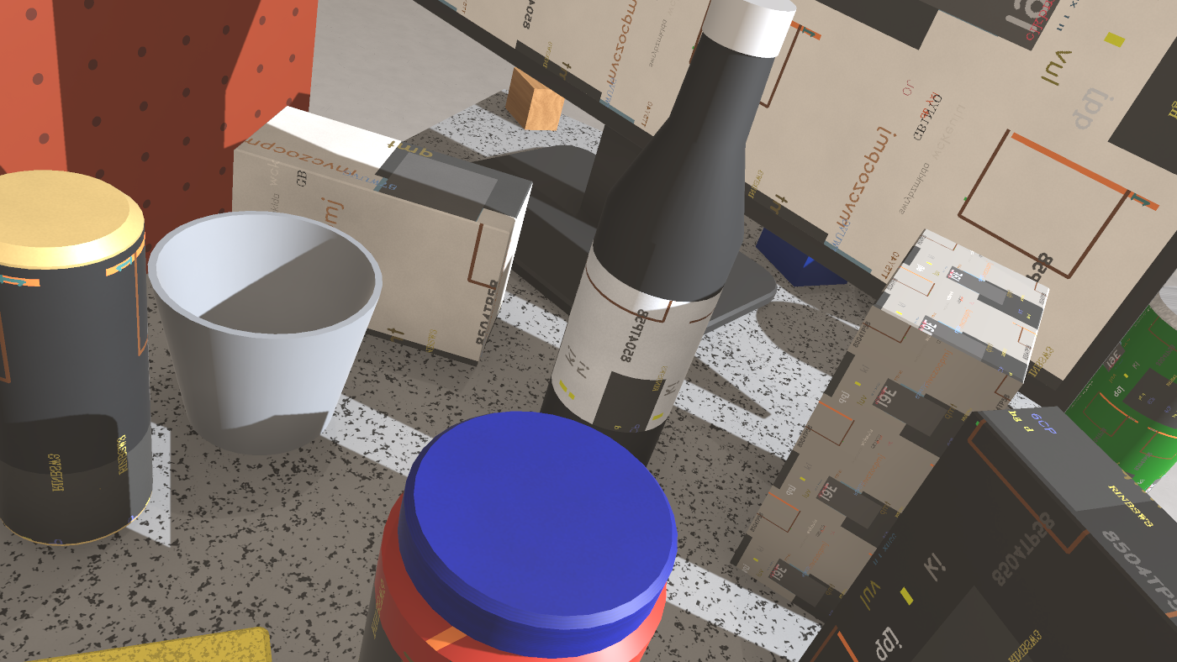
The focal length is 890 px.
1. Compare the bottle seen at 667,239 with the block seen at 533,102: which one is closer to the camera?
It looks like the bottle is nearer.
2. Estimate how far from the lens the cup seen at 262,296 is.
The camera is 41.9cm from the cup seen at 262,296.
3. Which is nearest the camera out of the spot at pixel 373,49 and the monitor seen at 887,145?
The monitor seen at 887,145 is closer to the camera.
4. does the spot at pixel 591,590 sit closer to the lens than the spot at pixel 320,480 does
yep
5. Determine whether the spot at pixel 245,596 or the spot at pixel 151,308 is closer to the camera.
The spot at pixel 245,596 is closer.
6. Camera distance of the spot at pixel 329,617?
It's about 33.7cm away.
